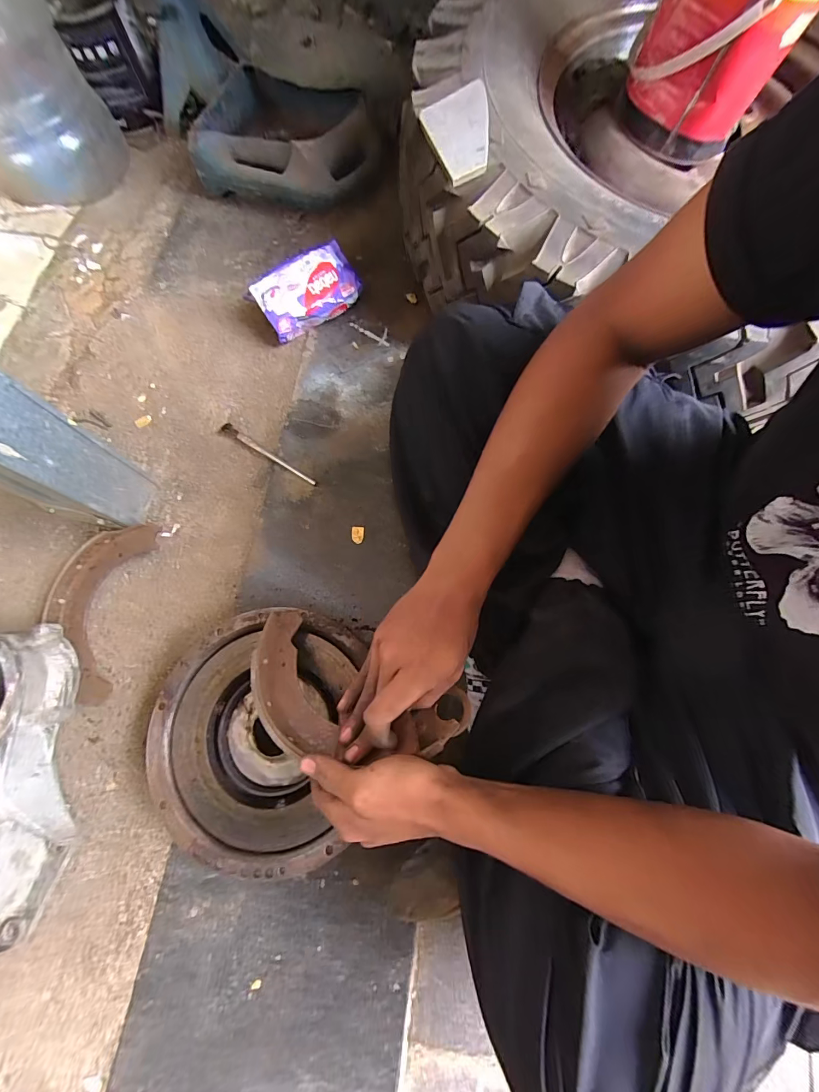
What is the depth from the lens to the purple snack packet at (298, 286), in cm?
62.6
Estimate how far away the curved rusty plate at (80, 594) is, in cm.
51.6
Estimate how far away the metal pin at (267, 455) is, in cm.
58.2
